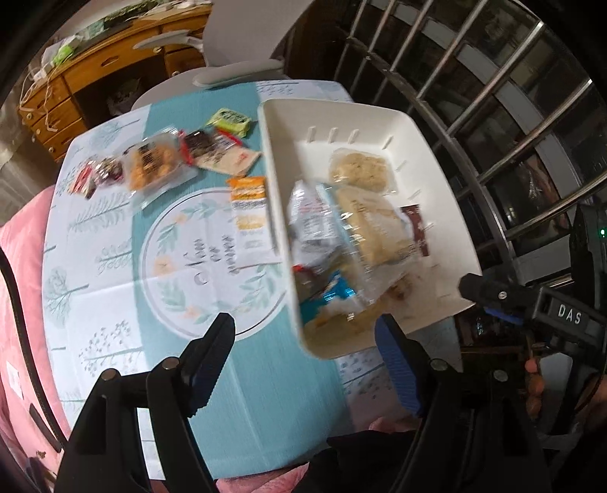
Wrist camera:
nearer the camera, the surface at x=417, y=275 or the surface at x=400, y=255: surface at x=400, y=255
the surface at x=232, y=376 camera distance (mm): 240
farthest of the white plastic tray at x=419, y=157 and the surface at x=364, y=415: white plastic tray at x=419, y=157
estimated depth of the surface at x=378, y=199 (mm): 288
the surface at x=356, y=149 depth (from camera) (mm): 373
depth to the surface at x=386, y=98 (mm): 484
distance from the surface at x=378, y=199 to the white plastic tray at x=419, y=157 (mm): 124
